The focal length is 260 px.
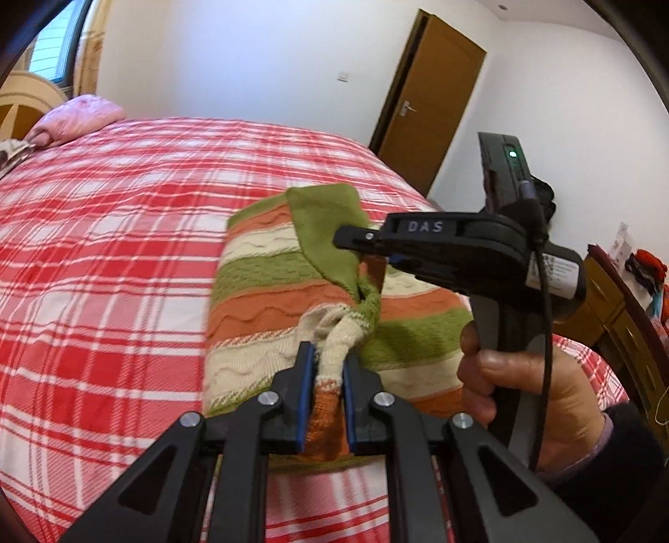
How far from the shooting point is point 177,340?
0.634ft

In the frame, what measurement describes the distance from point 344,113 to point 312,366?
243.6 cm

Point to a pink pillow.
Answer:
(80,117)

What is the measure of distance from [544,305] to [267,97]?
2.328 metres

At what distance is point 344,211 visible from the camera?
0.240 meters

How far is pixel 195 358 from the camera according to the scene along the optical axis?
0.187 m

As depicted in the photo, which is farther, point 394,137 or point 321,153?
point 394,137

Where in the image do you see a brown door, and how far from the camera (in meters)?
(431, 108), 1.896 meters

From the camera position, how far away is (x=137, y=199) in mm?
329

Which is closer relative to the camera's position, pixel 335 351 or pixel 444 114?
pixel 335 351

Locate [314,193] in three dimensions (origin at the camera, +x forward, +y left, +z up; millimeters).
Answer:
(256, 14, 96)

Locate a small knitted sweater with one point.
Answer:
(268, 288)

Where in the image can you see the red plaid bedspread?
(105, 250)

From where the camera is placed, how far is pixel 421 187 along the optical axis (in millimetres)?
2589

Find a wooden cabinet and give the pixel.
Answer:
(619,300)

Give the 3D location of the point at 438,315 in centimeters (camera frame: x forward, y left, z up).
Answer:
(28.4, -13.3, -3.7)

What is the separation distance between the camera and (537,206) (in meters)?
0.097

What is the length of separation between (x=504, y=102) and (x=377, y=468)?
2.864 m

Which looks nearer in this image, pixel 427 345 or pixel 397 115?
pixel 427 345

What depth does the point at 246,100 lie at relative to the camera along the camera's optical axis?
5.430 feet

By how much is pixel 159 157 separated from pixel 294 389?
2.223 ft

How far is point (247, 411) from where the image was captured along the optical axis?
0.070 metres
